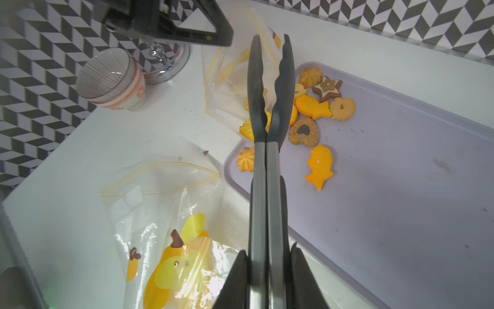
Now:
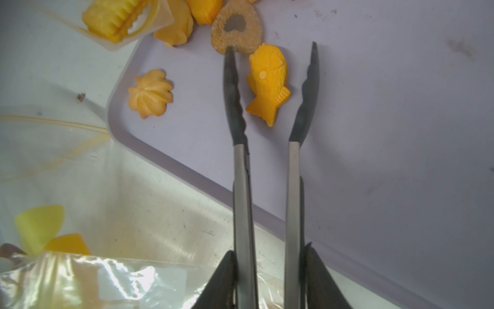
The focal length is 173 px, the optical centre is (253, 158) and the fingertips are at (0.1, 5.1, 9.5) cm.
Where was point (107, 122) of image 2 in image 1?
[222, 171]
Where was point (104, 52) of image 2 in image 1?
[224, 130]
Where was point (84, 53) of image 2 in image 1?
[211, 129]
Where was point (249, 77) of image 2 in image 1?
[309, 161]
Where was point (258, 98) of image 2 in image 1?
[313, 173]
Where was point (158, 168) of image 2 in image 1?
[248, 203]
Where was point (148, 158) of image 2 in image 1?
[243, 196]
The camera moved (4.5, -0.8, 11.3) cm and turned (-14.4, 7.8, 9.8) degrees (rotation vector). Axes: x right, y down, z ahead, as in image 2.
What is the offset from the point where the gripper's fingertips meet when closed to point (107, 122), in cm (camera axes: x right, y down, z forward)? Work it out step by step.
Same point in image 1: (222, 171)
Lens distortion: small
Corrected for the turn = (222, 171) rotated by (14.4, -7.8, -9.8) degrees = (196, 134)
Disparity in x = 196 - 107 = 89 px
Pixels from centre = 196 - 253 = -57 px
Depth = (focal length × move right - pixels from centre × move ahead) / disparity = (173 × 4.5 - (-57) × 11.3) / 89 = (778.5 - (-644.1)) / 89 = 1422.6 / 89 = 16.0 cm
Right of the camera ≈ -13.6 cm
Down from the camera ≈ -3.1 cm
Offset = (right, down, depth) - fingertips = (-13.6, -3.1, 16.0) - (0.1, 5.1, 9.5) = (-13.7, -8.2, 6.5) cm
Between the fingers? no
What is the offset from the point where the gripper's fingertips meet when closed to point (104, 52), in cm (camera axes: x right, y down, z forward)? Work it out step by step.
Same point in image 1: (224, 130)
Lens distortion: small
Corrected for the turn = (224, 130) rotated by (14.4, -7.8, -9.8) degrees = (187, 89)
Disparity in x = 187 - 104 = 83 px
Pixels from centre = 187 - 253 = -66 px
Depth = (focal length × move right - pixels from centre × move ahead) / disparity = (173 × 4.5 - (-66) × 11.3) / 83 = (778.5 - (-745.8)) / 83 = 1524.3 / 83 = 18.4 cm
Right of the camera ≈ -16.0 cm
Down from the camera ≈ -10.6 cm
Offset = (right, down, depth) - fingertips = (-16.0, -10.6, 18.4) - (0.1, 5.1, 9.5) = (-16.1, -15.7, 8.9) cm
Between the fingers? no
